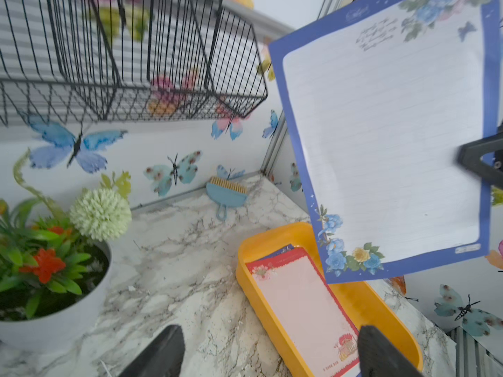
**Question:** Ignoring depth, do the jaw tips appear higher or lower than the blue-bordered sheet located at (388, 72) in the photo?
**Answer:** Lower.

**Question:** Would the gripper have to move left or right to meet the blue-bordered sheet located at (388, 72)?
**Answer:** Right.

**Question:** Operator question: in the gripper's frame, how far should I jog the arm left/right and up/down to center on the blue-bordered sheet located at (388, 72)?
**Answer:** Right: 0.098 metres; up: 0.089 metres.

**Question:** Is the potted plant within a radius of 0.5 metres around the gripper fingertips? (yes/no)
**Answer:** Yes.

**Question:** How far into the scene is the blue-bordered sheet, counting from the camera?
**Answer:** Approximately 0.193 metres.

